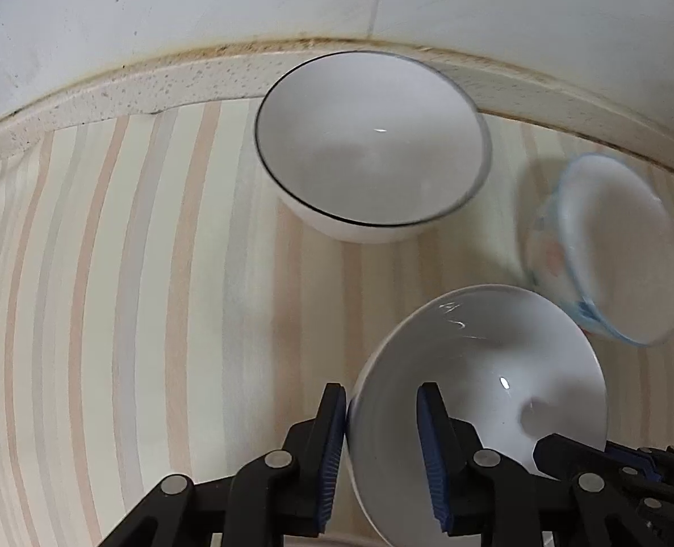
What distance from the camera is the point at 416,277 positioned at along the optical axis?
0.622 ft

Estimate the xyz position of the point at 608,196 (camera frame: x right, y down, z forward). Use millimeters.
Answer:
(163, -52, 161)

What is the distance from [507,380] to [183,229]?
7.52 inches

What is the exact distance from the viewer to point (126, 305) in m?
0.18

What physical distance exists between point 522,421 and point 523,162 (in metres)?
0.18

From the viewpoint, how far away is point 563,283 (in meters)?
0.14

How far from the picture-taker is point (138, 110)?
0.716 feet

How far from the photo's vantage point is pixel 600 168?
0.516ft

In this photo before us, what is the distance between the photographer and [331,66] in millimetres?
174

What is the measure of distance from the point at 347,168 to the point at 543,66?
179 mm

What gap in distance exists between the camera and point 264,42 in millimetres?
196

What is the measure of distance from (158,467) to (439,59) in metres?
0.32

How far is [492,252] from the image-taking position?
0.20 m

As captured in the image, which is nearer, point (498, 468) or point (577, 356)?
point (498, 468)

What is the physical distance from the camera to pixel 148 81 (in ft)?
0.68

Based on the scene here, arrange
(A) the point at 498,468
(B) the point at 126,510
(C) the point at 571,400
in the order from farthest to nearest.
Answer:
(B) the point at 126,510 > (C) the point at 571,400 > (A) the point at 498,468

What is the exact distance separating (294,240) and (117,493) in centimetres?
19.0

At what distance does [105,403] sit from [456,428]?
192 mm

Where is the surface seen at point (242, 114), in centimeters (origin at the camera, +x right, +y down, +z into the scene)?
(-6.7, -11.0, 21.6)

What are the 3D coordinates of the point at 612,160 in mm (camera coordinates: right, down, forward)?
(163, -74, 154)

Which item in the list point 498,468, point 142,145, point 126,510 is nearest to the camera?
point 498,468

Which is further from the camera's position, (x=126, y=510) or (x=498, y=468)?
(x=126, y=510)

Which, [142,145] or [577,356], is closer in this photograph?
[577,356]
